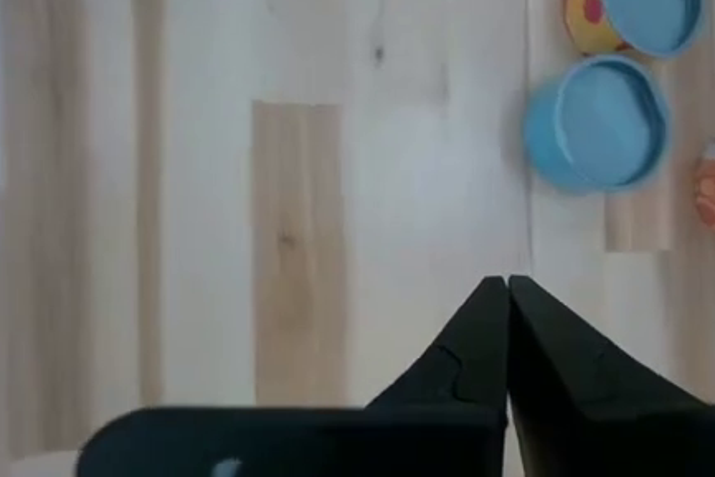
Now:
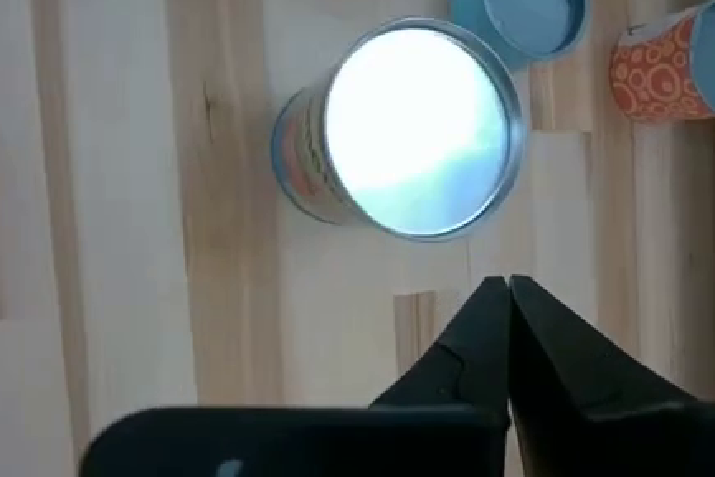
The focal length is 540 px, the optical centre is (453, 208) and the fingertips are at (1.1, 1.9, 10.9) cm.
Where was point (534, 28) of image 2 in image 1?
[609, 159]
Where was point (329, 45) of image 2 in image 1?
[402, 177]
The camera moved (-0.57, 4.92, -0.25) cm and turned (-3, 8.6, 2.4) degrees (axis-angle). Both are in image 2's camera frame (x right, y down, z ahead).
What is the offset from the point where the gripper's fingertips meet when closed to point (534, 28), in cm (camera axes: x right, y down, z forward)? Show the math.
Match in image 1: (609, 159)
Lens distortion: small
Corrected for the turn = (609, 159) rotated by (3, -8.6, -2.4) degrees = (522, 128)
Disparity in y = 128 - 28 = 100 px
Pixels from centre = 128 - 208 = -80 px
Depth = (focal length · move down - pixels from centre · move ahead) / disparity = (540 · 4.92 - (-80) · (-0.25)) / 100 = (2656.8 - 20) / 100 = 2636.8 / 100 = 26.4 cm
Right of the camera = (x - centre x) · depth / focal length = (534 - 453) · 26.4 / 540 = 4.0 cm
Down from the camera = (y - centre y) · depth / focal length = (28 - 208) · 26.4 / 540 = -8.8 cm
Offset = (right, down, depth) - fingertips = (4.0, -8.8, 26.4) - (1.1, 1.9, 10.9) = (2.9, -10.7, 15.5) cm
Between the fingers? no
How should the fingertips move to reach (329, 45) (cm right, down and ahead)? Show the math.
Match in image 1: (402, 177)
Lens distortion: small
Corrected for the turn = (402, 177) rotated by (3, -8.6, -2.4) degrees = (316, 151)
Disparity in y = 151 - 45 = 106 px
Pixels from centre = 151 - 208 = -57 px
Depth = (focal length · move down - pixels from centre · move ahead) / disparity = (540 · 4.92 - (-57) · (-0.25)) / 106 = (2656.8 - 14.25) / 106 = 2642.55 / 106 = 24.9 cm
Right of the camera = (x - centre x) · depth / focal length = (329 - 453) · 24.9 / 540 = -5.7 cm
Down from the camera = (y - centre y) · depth / focal length = (45 - 208) · 24.9 / 540 = -7.5 cm
Offset = (right, down, depth) - fingertips = (-5.7, -7.5, 24.9) - (1.1, 1.9, 10.9) = (-6.8, -9.4, 14.0) cm
Between the fingers? no
